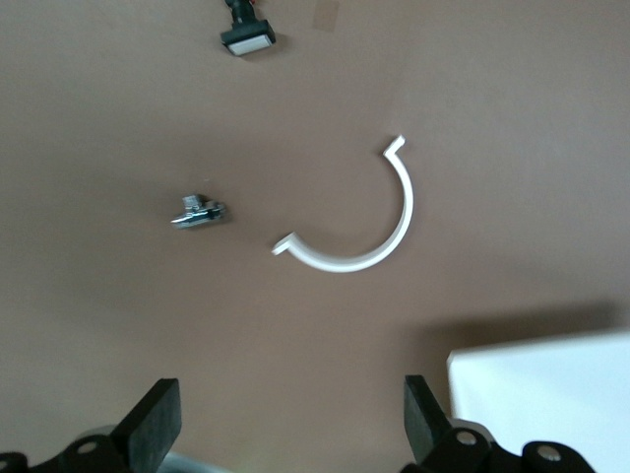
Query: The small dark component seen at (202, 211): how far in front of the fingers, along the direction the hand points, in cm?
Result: 29.3 cm
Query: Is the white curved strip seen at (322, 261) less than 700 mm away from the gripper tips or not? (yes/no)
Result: yes
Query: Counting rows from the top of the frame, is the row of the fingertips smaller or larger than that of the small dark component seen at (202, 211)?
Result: larger
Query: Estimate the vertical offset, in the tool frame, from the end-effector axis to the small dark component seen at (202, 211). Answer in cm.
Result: 7.1 cm up
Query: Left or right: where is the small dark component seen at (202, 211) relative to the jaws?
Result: left
